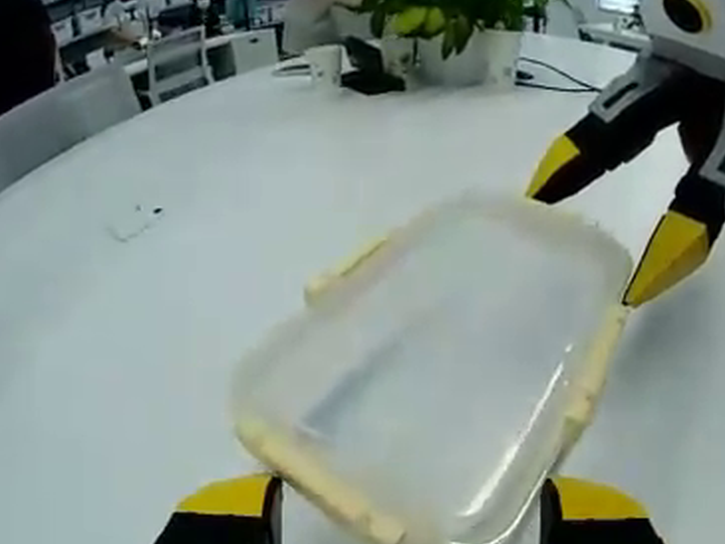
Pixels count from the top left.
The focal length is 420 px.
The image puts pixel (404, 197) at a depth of 0.374 m.
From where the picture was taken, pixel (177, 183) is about 0.461 m away.
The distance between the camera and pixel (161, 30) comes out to 3.984 m.
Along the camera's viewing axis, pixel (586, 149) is 0.197 m out.
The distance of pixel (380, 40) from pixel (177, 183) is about 0.514 m.
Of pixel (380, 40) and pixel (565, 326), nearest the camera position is pixel (565, 326).
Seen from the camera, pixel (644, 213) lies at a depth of 0.327 m.
